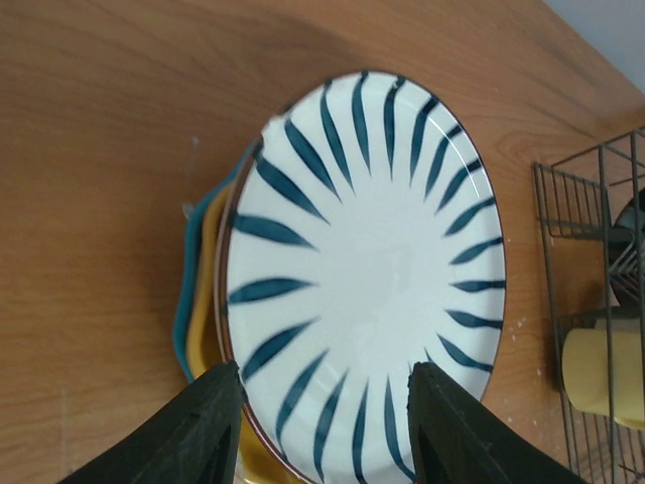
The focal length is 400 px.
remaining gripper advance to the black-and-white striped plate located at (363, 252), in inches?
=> about 4.0 in
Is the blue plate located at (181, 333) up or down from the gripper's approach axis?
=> down
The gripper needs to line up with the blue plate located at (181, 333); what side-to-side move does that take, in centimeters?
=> 5.4 cm left
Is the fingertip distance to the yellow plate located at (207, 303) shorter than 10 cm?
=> yes
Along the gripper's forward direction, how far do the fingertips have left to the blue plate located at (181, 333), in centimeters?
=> about 5.0 cm
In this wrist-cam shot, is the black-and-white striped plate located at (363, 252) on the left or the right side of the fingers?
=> right
